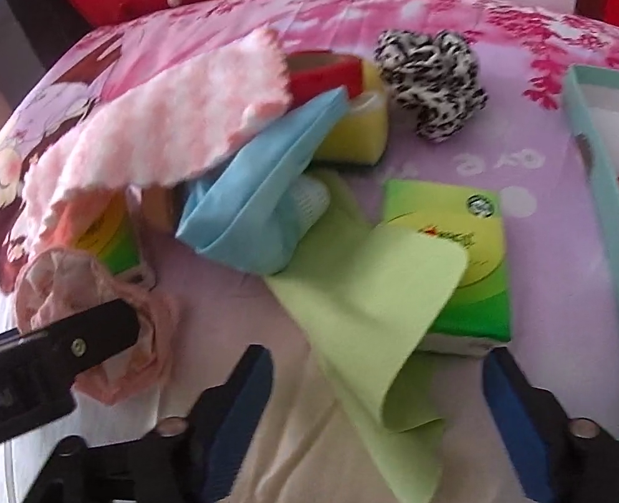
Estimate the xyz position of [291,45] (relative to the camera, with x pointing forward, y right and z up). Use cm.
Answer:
(26.8, -1.9, 15.9)

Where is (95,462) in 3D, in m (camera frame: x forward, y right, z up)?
(0.070, -0.053, -0.048)

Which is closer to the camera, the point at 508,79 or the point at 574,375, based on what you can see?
the point at 574,375

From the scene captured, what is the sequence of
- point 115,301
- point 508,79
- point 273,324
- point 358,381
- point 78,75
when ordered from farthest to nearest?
point 78,75
point 508,79
point 273,324
point 115,301
point 358,381

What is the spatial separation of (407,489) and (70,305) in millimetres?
142

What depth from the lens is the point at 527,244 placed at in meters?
0.14

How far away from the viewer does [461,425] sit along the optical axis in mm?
115

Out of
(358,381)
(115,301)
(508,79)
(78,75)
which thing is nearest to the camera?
(358,381)

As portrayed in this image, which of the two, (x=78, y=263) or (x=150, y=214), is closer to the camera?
(x=78, y=263)

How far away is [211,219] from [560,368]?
133 millimetres

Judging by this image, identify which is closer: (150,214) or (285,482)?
(285,482)

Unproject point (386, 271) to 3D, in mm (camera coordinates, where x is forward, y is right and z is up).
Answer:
(121, 25, -6)

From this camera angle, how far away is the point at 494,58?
0.707 feet

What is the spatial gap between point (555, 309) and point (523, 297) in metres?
0.01

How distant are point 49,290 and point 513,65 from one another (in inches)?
11.44

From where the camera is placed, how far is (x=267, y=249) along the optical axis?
0.427 feet

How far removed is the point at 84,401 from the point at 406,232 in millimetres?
167

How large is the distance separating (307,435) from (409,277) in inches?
2.65

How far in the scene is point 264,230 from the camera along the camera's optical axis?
0.12m

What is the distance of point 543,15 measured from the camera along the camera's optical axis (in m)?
0.24

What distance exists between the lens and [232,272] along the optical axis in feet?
0.56

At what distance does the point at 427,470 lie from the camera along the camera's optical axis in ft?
0.33

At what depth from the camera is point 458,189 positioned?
140 millimetres
